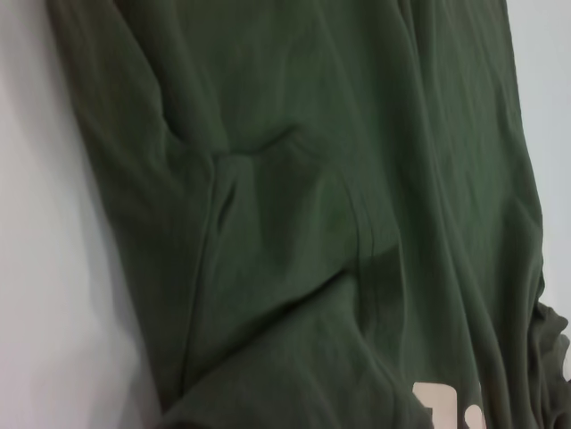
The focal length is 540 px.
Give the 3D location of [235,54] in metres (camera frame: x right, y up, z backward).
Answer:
(-0.016, 0.061, -0.204)

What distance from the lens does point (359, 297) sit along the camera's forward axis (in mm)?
230

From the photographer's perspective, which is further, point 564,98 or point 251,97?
point 564,98

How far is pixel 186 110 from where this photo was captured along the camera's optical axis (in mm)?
165

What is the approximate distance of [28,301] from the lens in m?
0.135

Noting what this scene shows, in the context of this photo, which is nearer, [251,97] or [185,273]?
[185,273]

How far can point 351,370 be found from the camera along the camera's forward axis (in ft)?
0.646

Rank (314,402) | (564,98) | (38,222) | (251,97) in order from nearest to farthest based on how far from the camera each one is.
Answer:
(38,222)
(314,402)
(251,97)
(564,98)

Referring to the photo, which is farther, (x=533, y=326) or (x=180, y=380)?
(x=533, y=326)

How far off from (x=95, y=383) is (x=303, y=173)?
4.01 inches

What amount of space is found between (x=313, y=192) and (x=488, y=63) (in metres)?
0.302

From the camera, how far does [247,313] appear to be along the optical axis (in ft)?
0.543

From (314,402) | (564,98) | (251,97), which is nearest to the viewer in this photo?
(314,402)

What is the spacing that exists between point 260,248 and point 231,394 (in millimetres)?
46

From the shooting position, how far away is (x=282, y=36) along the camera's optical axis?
226 mm

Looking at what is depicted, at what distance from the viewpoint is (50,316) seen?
139 mm

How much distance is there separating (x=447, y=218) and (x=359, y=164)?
0.068 meters

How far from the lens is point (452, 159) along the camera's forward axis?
0.348m

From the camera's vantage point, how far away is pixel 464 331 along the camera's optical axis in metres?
0.286

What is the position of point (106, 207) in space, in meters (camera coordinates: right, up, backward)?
(-0.048, 0.003, -0.153)

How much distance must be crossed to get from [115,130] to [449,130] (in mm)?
255

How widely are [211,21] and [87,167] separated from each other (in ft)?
0.250

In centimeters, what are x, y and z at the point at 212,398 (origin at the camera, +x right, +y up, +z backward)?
(-1.9, -5.0, -15.2)
